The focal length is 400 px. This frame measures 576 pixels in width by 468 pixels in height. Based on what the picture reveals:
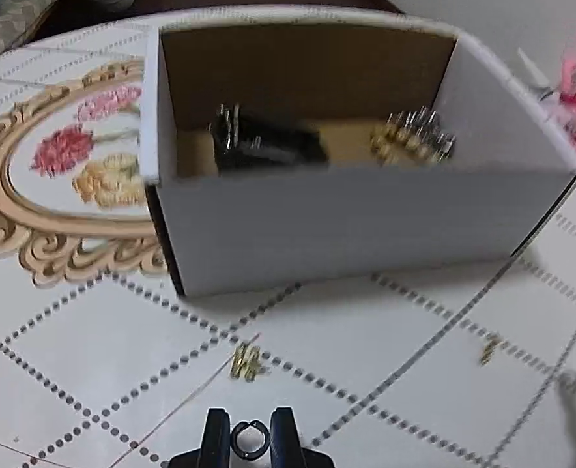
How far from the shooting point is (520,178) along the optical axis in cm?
14.1

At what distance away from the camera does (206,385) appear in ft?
0.47

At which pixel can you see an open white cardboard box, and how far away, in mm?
(341,225), 147 mm

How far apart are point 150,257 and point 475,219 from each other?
14.7 cm

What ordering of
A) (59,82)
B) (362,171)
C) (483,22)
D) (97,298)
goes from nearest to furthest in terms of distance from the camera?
(362,171), (97,298), (59,82), (483,22)

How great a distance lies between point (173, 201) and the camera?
118mm

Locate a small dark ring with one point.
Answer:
[250,441]

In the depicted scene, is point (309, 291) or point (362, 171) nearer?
point (362, 171)

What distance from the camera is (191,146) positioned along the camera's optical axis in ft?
0.73

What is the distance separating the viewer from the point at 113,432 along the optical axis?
128mm

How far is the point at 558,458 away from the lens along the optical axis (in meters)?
0.13

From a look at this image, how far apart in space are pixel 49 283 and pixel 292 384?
0.402 feet

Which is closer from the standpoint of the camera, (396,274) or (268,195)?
(268,195)

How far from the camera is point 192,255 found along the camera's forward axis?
0.467 ft

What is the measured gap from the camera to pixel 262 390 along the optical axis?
5.74 inches

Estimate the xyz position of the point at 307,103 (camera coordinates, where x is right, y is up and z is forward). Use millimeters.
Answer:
(13, 80, 236)

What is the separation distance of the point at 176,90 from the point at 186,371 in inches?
5.91

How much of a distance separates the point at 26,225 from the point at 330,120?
0.623 ft

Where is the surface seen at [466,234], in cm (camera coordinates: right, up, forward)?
(8.1, 0.3, 17.0)
